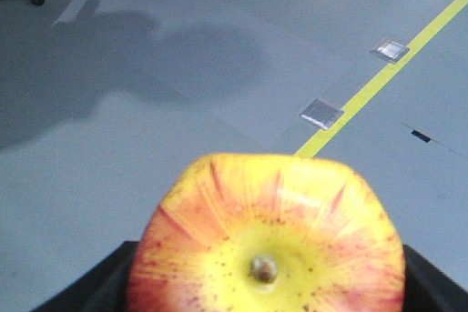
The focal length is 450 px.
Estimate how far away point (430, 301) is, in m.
0.098
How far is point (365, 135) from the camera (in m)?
1.528
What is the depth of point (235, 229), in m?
0.105
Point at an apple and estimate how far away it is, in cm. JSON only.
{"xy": [266, 286], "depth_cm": 10.1}
